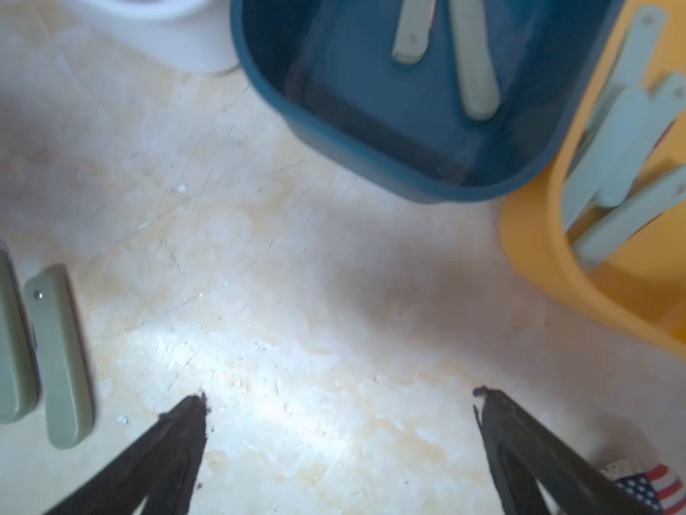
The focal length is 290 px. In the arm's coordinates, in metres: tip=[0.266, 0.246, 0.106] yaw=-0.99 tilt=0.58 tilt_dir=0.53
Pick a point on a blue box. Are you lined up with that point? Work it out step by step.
Blue box: pixel (372, 156)
Spot straight below the gripper: (336, 354)
Offset right in the picture ~ 0.015 m
Offset up in the picture ~ 0.094 m
Picture right, in the arm's axes = (cos(yaw), sin(yaw)) = (cos(-0.99), sin(-0.99)) = (0.549, -0.836)
Picture up, in the arm's axes = (-sin(yaw), cos(yaw)) = (0.836, 0.549)
Move = offset right * picture right + offset up * picture up = 0.015 * (0.549, -0.836) + 0.094 * (0.836, 0.549) = (0.087, 0.039) m
New position = tip + move = (0.266, 0.246) + (0.087, 0.039) = (0.353, 0.285) m
Length of the move = sqrt(0.087**2 + 0.039**2) = 0.095 m
Lined up (within 0.02 m)? 0.095 >= 0.02, so no
